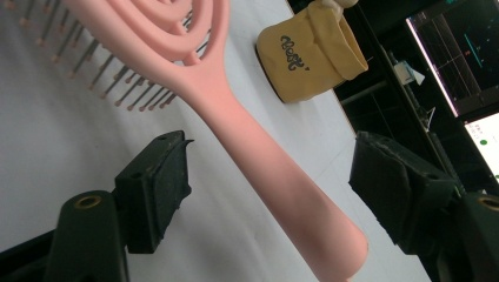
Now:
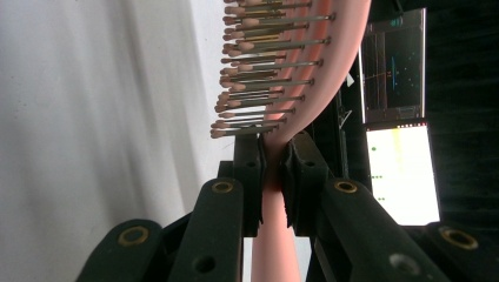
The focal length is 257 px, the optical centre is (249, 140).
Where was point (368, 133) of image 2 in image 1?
[468, 126]
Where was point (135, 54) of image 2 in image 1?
hidden
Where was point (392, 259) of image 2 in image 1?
on the gripper
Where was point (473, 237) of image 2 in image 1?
on the gripper
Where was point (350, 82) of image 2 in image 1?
[420, 79]
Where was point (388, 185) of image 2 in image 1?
out of view
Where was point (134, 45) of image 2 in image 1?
hidden
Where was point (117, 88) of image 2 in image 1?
hidden
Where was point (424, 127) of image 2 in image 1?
out of view
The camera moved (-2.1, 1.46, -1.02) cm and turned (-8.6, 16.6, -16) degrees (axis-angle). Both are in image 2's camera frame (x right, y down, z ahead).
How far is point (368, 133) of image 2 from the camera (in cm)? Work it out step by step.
Same point in image 1: (468, 126)
Lens distortion: small
Without the rotation = (468, 126) rotated by (8.6, -16.6, 16) degrees = (365, 135)
Parallax in x = 365 − 368 = -3 px, too small to triangulate
Depth by eye ≈ 161.2 cm
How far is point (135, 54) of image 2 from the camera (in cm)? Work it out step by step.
Same point in image 1: hidden, so can't triangulate
Depth by eye ≈ 11.2 cm
